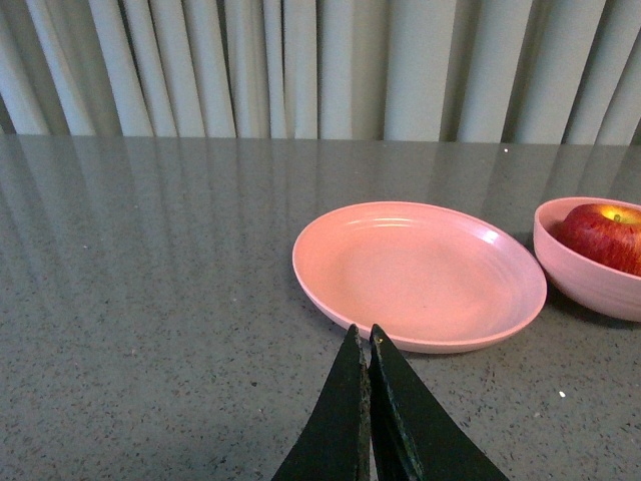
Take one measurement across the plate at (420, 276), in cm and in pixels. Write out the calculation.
Real size ≈ 18.1 cm
Edges: (293, 253), (544, 303)
Size in the image = sqrt((544 - 293)^2 + (303 - 253)^2) = 256 px
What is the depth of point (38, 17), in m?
0.576
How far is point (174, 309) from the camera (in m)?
0.298
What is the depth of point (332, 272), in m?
0.328
